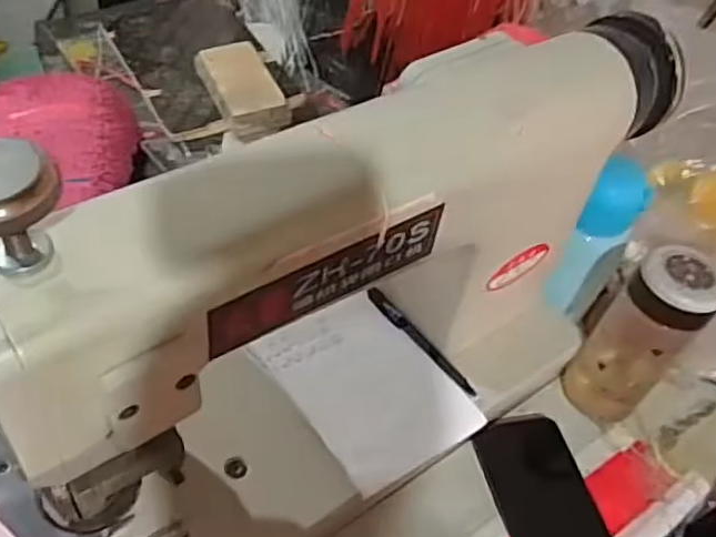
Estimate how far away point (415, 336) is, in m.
0.610
